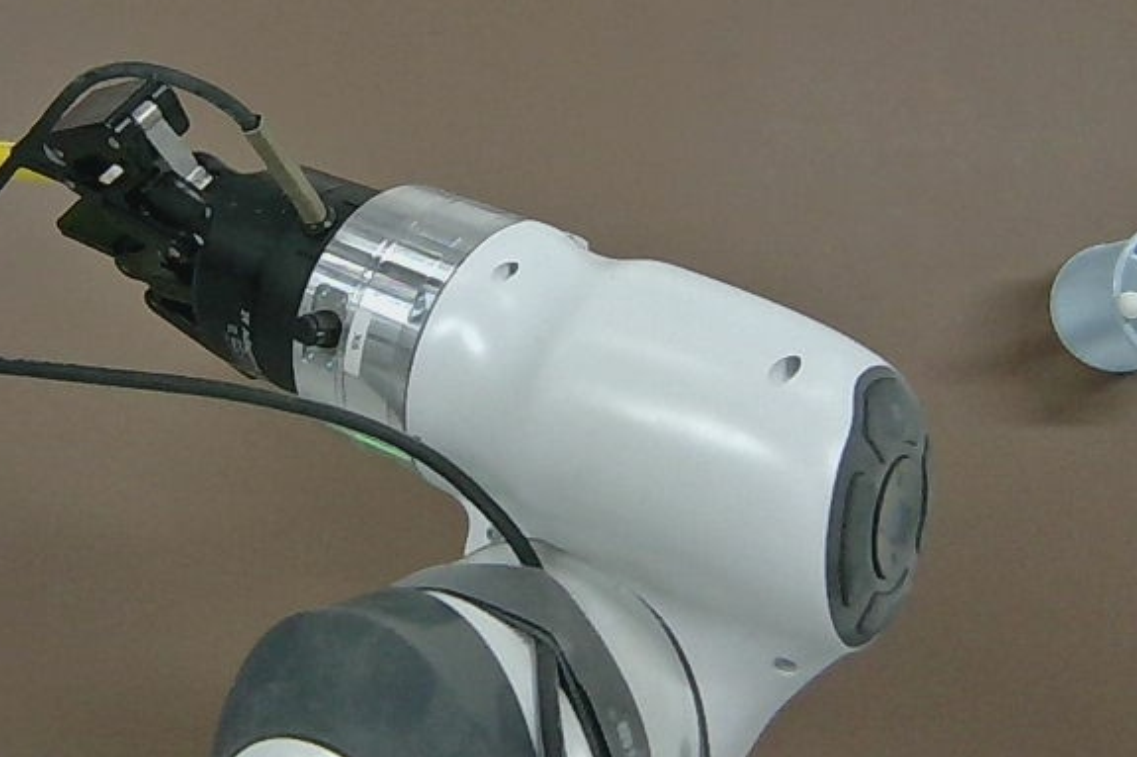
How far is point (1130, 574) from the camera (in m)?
0.855
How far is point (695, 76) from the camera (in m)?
0.897
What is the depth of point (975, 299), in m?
0.884
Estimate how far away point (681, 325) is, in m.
0.360
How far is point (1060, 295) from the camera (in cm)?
86.7
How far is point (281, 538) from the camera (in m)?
0.853
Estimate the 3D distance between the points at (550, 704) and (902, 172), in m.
0.643
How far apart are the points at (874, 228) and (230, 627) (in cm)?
48.8
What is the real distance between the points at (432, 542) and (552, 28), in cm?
34.4
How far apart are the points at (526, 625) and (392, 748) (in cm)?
5.4
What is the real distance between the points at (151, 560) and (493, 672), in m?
0.563
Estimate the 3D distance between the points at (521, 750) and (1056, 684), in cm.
66.3
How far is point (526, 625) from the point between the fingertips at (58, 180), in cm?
30.3
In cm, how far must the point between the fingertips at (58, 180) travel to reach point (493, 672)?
31.4
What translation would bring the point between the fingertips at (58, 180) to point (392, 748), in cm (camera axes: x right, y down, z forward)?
14.7, 14.0, -24.9
